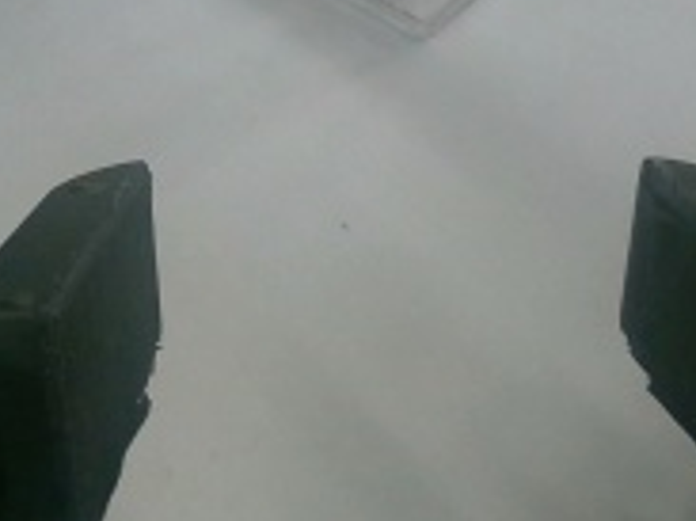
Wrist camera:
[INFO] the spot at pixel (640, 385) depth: 178 millimeters
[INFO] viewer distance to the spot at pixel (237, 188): 212 millimeters
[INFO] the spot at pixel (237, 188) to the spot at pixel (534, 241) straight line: 75 millimeters
